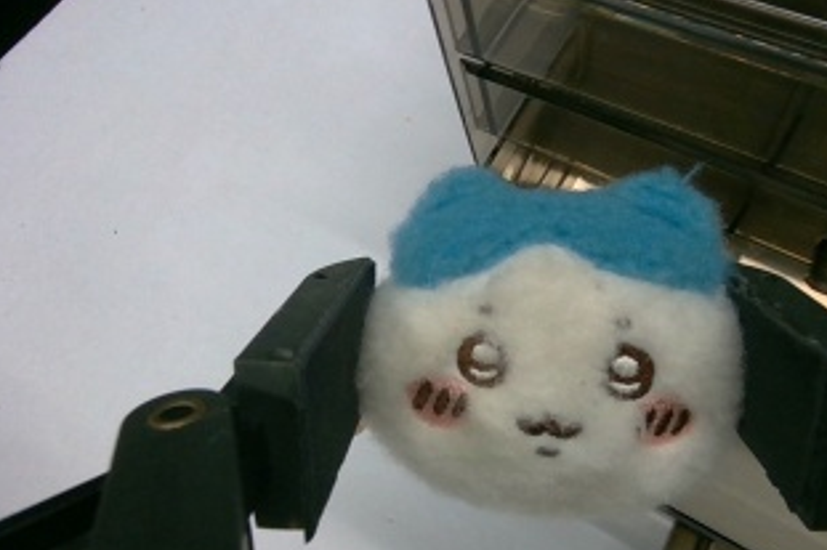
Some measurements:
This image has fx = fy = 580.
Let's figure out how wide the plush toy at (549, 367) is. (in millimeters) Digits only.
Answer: 49
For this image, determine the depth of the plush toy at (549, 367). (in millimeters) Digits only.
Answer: 66
